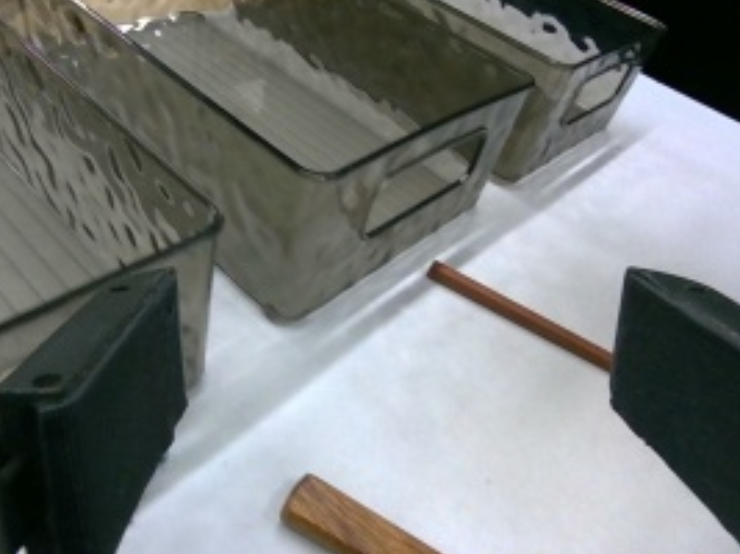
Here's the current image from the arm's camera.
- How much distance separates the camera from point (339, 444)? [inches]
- 8.3 inches
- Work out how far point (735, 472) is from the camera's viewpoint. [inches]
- 3.0 inches
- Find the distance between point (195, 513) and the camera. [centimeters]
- 18.3 centimeters
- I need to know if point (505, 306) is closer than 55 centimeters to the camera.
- yes
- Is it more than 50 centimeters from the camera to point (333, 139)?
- no
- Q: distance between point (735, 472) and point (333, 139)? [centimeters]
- 29.7 centimeters
